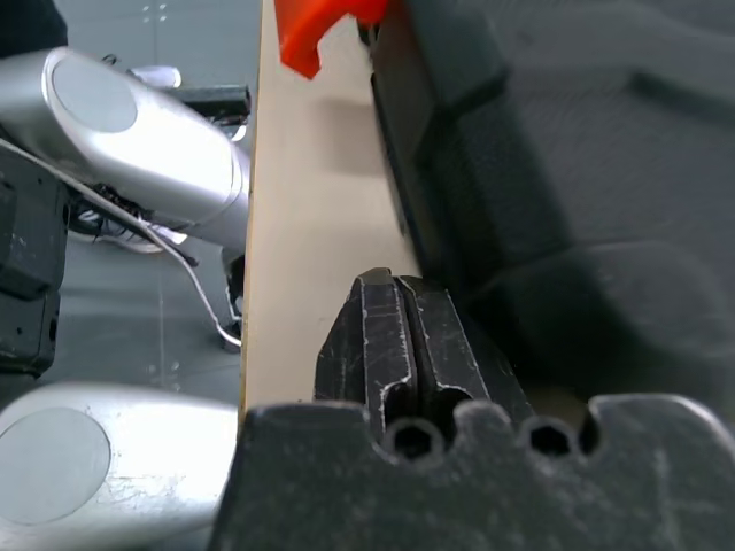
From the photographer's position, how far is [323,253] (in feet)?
0.41

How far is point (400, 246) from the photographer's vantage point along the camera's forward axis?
0.408 feet

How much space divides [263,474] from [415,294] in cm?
4.2

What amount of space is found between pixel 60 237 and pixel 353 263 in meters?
0.26

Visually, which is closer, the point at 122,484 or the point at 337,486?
the point at 337,486

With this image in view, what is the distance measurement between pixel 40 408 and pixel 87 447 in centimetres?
3.1

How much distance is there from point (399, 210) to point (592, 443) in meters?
0.09

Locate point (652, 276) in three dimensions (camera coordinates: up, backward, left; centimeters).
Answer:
(0.0, -8.4, -5.4)

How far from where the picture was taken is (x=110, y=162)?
31.9 cm

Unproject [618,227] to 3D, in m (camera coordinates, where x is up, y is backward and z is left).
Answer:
(0.009, -0.083, -0.047)

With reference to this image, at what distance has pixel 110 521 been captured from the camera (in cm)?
23.6

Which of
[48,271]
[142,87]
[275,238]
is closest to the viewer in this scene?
[275,238]

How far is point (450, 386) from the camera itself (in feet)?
0.20

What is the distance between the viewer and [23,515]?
21.4cm

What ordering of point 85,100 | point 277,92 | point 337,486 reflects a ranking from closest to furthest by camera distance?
1. point 337,486
2. point 277,92
3. point 85,100

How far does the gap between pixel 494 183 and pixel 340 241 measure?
0.175 ft

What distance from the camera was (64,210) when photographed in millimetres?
301

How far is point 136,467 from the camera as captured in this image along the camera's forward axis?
24.9cm

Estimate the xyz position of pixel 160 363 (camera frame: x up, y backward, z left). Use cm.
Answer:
(-16.8, -86.1, 38.5)

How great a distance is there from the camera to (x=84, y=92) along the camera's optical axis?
0.31 m

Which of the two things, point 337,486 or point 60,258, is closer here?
point 337,486

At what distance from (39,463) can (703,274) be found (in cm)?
27.5

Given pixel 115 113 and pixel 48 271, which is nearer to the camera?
pixel 48 271
